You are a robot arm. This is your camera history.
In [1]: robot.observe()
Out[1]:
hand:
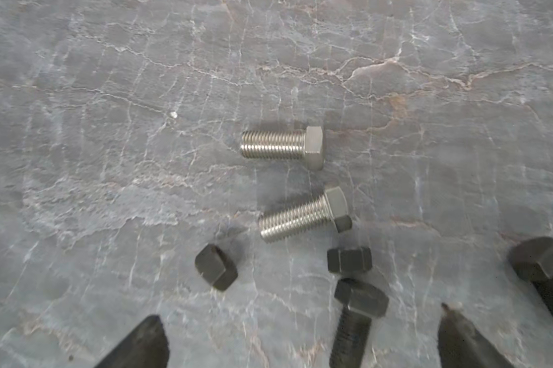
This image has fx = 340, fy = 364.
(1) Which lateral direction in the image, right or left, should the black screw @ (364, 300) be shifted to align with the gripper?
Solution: left
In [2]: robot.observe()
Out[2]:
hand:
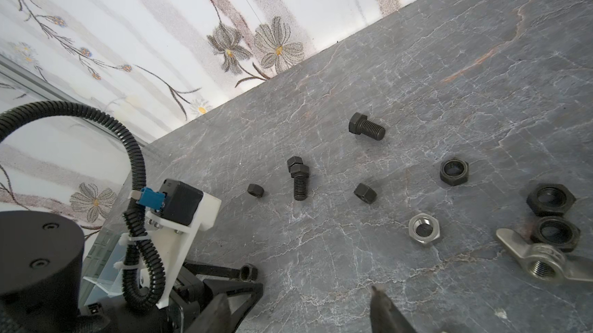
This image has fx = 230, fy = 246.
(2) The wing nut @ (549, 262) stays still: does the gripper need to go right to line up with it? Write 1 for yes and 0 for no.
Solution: 1
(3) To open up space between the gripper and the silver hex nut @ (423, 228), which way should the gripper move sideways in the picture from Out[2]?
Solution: left
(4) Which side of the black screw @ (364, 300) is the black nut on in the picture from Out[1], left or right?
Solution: left
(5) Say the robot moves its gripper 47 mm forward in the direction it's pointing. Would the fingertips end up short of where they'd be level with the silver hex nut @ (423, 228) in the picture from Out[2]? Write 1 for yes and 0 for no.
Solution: 1
